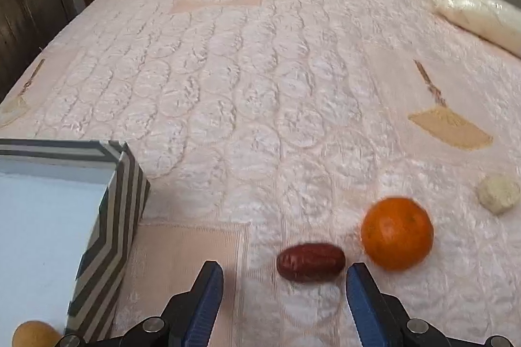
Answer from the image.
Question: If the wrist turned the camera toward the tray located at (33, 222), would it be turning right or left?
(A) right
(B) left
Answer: (B)

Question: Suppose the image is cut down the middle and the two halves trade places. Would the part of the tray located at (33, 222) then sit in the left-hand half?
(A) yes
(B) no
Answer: (B)

